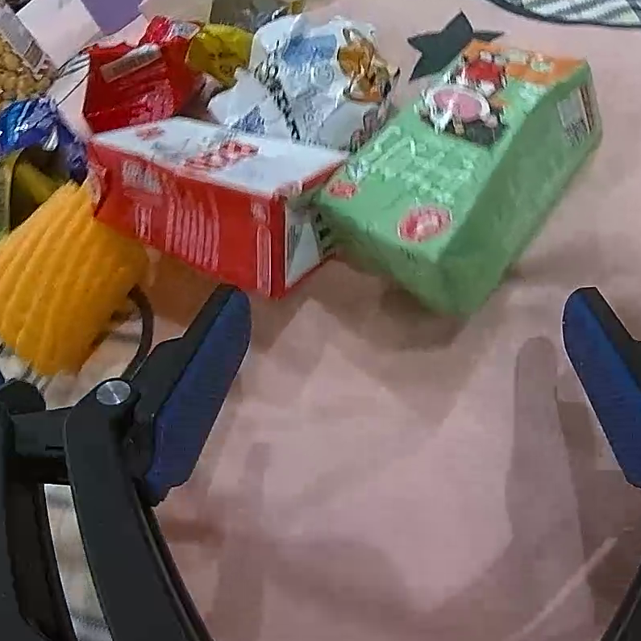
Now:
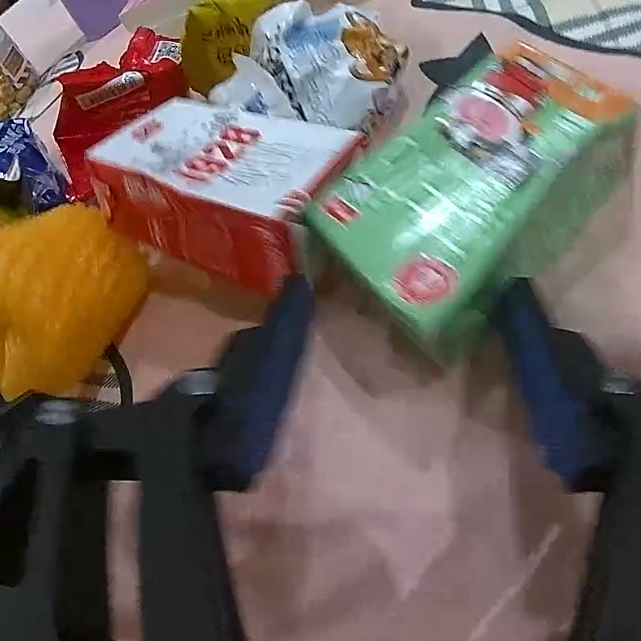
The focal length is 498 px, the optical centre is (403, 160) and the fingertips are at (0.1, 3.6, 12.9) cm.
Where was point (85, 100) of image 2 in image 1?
[109, 70]
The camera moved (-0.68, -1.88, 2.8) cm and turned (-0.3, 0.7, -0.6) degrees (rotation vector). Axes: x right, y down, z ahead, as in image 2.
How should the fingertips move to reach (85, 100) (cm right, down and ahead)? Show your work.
In image 1: (109, 70)
Lens distortion: too large to triangulate
Estimated depth: about 17.7 cm
Right of the camera: about -13.4 cm
Down from the camera: about -2.5 cm
Offset = (right, down, depth) - fingertips = (-13.4, -2.5, 17.7) - (0.1, 3.6, 12.9) = (-13.5, -6.1, 4.8) cm
Between the fingers? no
